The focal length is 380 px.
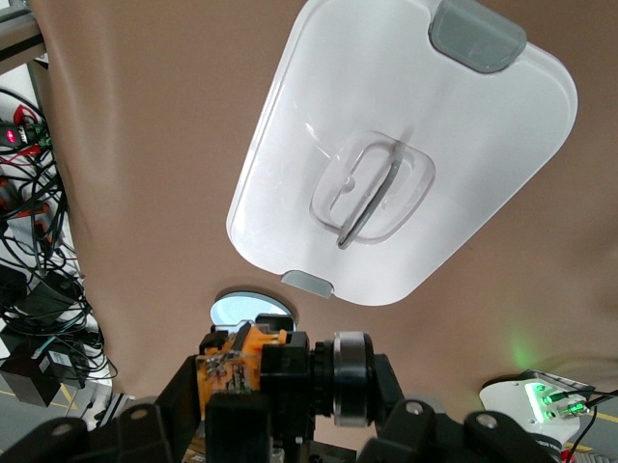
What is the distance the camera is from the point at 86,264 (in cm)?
76.8

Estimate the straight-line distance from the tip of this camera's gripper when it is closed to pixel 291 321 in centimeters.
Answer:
4.5

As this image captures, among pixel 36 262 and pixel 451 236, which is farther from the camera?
pixel 36 262

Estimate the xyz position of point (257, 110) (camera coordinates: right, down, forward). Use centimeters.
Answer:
(-7.0, -15.9, 48.3)

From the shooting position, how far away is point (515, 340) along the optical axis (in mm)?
735

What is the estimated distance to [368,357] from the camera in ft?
0.469

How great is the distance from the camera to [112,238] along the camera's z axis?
27.56 inches

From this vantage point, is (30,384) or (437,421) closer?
(437,421)

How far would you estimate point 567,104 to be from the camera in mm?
278

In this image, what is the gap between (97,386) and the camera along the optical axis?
122.6 cm

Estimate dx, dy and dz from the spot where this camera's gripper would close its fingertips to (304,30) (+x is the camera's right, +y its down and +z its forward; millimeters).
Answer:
(6, -206, 104)

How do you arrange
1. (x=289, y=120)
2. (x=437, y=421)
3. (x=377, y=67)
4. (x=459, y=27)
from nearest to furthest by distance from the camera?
(x=437, y=421), (x=459, y=27), (x=377, y=67), (x=289, y=120)

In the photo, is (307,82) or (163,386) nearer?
(307,82)

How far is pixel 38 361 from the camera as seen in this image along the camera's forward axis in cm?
102.9

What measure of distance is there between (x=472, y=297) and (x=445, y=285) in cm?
5.8

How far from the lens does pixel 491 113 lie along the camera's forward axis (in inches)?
11.38

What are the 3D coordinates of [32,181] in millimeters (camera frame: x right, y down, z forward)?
(-465, -86, 618)

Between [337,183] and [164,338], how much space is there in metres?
0.762

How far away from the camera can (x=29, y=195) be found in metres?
0.644

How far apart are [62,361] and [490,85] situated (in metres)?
1.224

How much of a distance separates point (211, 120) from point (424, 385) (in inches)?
30.48

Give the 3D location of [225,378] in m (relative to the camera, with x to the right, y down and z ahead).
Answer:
(-0.032, 0.055, 0.141)

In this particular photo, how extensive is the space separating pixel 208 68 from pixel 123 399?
1221 millimetres

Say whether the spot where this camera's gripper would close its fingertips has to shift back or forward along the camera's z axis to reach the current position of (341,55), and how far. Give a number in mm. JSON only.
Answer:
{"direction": "forward", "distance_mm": 112}

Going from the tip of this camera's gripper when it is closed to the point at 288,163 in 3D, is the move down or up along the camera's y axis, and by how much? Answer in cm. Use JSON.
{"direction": "up", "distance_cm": 12.5}

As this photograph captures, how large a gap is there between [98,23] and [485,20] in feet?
1.392

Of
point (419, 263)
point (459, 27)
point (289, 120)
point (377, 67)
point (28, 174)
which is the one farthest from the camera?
point (28, 174)
